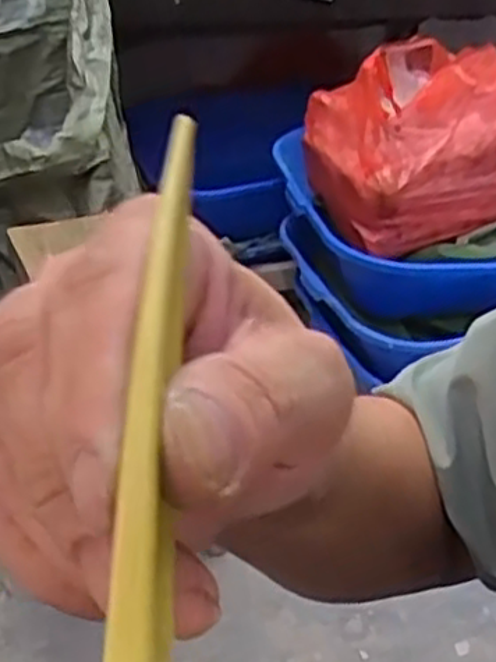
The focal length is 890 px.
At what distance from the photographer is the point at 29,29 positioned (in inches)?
56.53

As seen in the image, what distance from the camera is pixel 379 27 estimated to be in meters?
1.669

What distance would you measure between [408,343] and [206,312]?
125.6 centimetres

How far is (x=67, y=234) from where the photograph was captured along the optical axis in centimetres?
126.7

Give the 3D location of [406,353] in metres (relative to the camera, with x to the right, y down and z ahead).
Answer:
(0.251, 0.038, 1.437)

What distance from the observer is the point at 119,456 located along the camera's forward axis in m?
0.130

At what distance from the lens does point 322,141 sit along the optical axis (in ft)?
4.660

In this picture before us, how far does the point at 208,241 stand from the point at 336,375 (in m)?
0.038

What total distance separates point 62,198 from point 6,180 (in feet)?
0.310

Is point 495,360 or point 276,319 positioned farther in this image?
point 495,360

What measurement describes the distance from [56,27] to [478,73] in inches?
25.57

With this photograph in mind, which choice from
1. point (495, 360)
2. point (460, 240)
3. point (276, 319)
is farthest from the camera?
point (460, 240)

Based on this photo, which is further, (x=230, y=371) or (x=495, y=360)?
(x=495, y=360)

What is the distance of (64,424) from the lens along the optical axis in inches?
5.38

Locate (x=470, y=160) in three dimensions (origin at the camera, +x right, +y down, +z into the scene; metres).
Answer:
(0.328, -0.249, 1.376)

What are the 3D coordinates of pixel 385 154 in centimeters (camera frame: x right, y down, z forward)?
(19.7, -25.2, 133.2)

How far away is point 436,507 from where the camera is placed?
0.368 meters

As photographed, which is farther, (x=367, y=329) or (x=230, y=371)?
(x=367, y=329)

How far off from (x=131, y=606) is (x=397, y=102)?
1.279 meters

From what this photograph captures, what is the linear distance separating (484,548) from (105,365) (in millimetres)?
265

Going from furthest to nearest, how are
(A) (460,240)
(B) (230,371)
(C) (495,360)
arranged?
(A) (460,240) > (C) (495,360) > (B) (230,371)

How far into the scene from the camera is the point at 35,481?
0.477 ft

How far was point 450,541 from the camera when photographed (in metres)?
0.381
